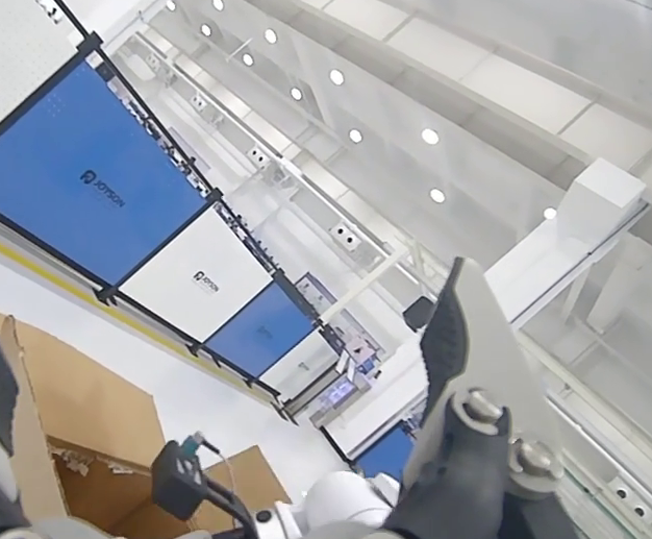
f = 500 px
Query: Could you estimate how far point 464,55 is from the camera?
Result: 230.8 inches
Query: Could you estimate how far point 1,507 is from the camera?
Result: 2.5 inches
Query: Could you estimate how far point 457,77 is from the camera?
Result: 227.6 inches
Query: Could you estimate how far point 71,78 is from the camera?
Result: 86.5 inches
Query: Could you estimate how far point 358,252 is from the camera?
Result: 285.4 inches
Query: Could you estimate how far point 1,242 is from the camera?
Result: 97.1 inches
